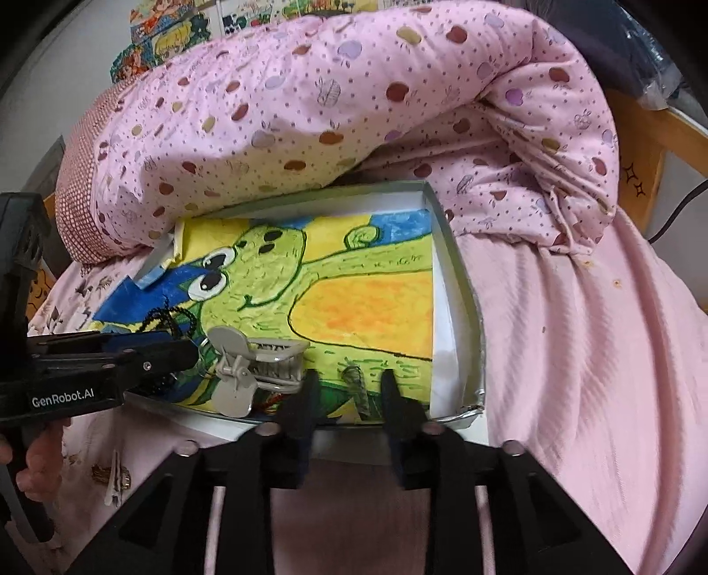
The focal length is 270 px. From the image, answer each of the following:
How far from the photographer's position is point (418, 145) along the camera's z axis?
26.1 centimetres

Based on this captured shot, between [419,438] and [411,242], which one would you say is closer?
[419,438]

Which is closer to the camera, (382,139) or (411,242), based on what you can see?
(382,139)

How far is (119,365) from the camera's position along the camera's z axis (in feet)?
0.306

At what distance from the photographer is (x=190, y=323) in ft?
0.769

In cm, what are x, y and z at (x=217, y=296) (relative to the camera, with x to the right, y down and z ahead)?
(-13.3, -1.2, 25.3)

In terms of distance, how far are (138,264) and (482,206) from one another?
1.590ft

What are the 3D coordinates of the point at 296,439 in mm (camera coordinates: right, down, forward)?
(-16, 40, 76)

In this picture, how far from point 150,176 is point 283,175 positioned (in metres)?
0.157

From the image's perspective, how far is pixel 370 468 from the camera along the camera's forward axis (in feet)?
0.442

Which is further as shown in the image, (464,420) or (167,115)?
(167,115)

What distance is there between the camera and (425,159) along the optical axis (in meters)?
0.265

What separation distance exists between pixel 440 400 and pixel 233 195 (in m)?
0.282

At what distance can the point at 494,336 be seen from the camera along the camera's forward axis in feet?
0.572

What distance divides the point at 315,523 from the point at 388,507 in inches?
1.62

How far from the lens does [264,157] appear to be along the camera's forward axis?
0.204 meters

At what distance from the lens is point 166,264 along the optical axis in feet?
0.995

